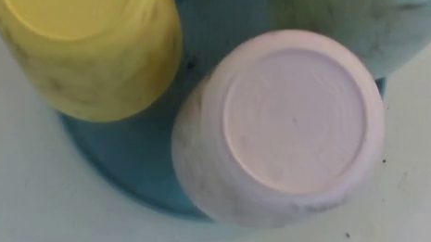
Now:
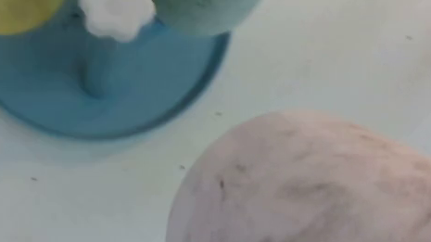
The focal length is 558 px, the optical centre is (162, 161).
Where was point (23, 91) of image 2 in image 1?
[142, 165]
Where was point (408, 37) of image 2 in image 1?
out of view
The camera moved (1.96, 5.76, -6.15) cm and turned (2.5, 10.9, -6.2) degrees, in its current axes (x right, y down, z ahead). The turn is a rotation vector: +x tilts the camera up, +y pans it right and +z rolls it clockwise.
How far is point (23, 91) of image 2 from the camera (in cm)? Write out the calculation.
In image 1: (142, 165)
Lens distortion: small
Corrected for the turn = (142, 165) rotated by (-2.5, -10.9, 6.2) degrees = (32, 182)
Disparity in y = 182 - 91 = 91 px
Pixels from centre = 182 - 161 = 21 px
Depth = (focal length * move down - pixels from centre * move ahead) / disparity = (558 * 5.76 - 21 * (-6.15)) / 91 = (3214.08 - (-129.15)) / 91 = 3343.23 / 91 = 36.7 cm
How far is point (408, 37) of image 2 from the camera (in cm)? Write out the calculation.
In image 1: out of view, so can't triangulate
Depth by eye ≈ 43.5 cm
